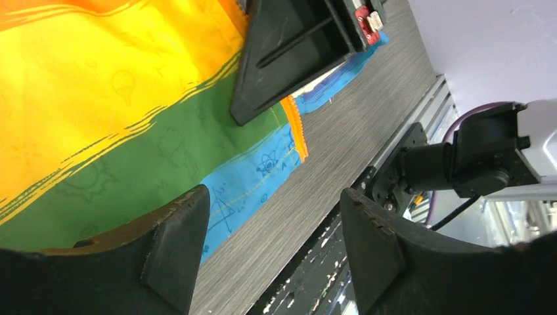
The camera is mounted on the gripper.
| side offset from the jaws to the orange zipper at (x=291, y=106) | Right: 11 mm. |
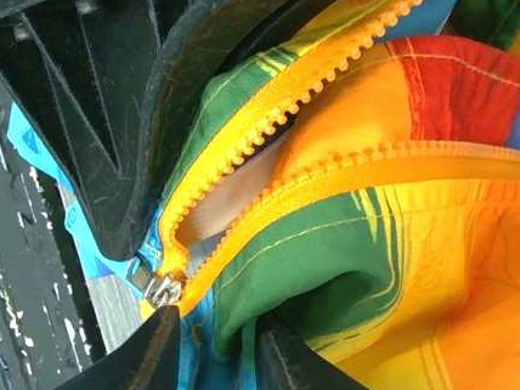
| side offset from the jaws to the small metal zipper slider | Left: 16 mm. |
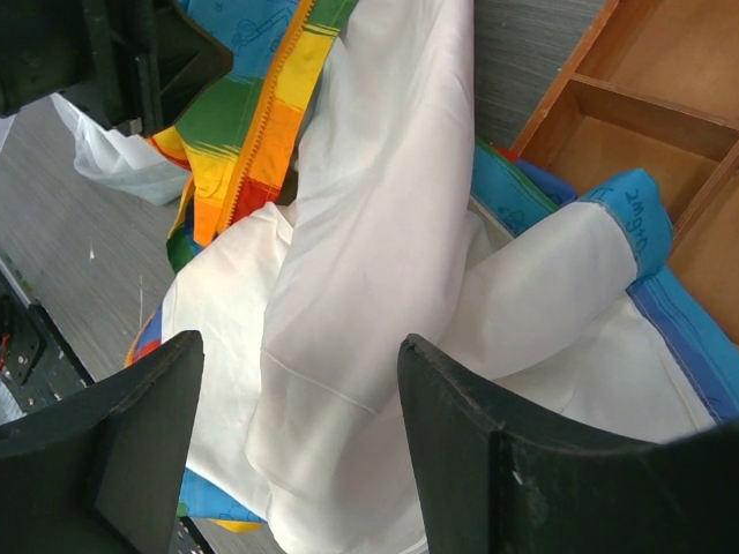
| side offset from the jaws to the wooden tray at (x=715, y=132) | Right: 195 mm. |
